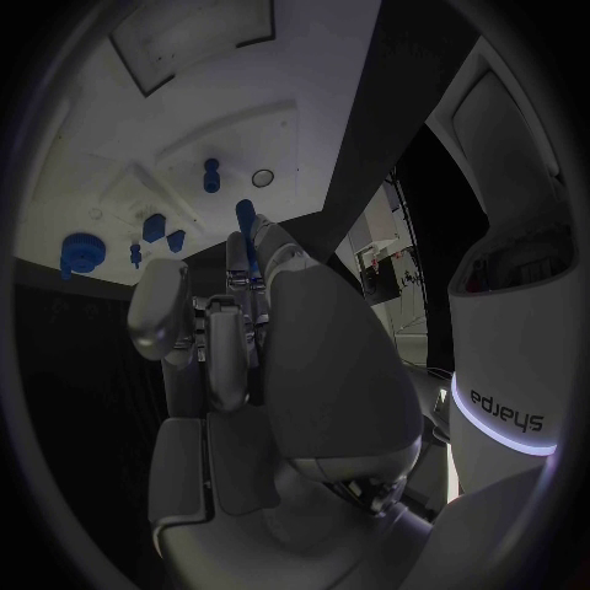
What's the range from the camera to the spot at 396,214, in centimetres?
Approx. 206.0cm
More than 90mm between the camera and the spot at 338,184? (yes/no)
Yes
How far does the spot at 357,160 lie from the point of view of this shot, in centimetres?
Approx. 16.4cm
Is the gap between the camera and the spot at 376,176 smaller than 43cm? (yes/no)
Yes
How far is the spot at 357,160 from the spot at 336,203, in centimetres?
Approx. 8.6cm
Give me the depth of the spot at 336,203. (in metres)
Approx. 0.250m
